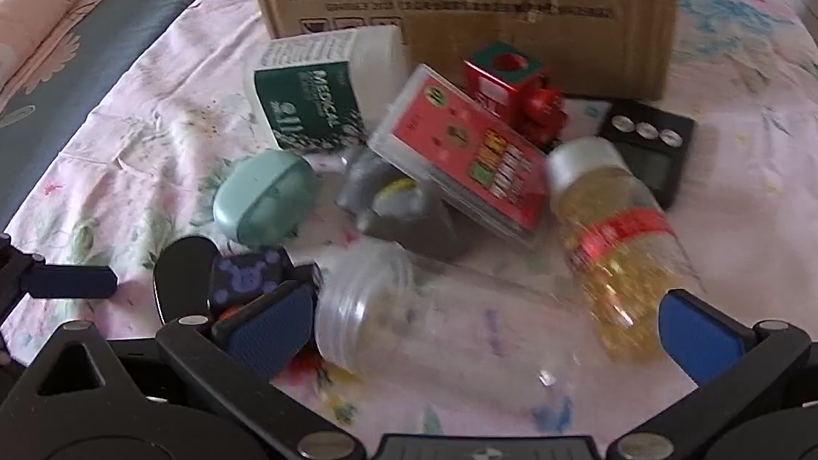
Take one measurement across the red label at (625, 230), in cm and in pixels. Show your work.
Real size: about 3.9 cm
Endpoints: (571, 252), (663, 215)
Size in the image = sqrt((663 - 571)^2 + (252 - 215)^2) = 99 px
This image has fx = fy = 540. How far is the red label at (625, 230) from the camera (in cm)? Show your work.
Distance from the camera = focal length * real size / size in the image = 540 * 3.9 / 99 = 21.3 cm
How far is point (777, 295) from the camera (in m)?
0.22
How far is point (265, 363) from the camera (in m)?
0.10
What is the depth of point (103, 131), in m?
0.34
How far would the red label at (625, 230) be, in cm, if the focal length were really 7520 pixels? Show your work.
Distance from the camera = focal length * real size / size in the image = 7520 * 3.9 / 99 = 296.2 cm
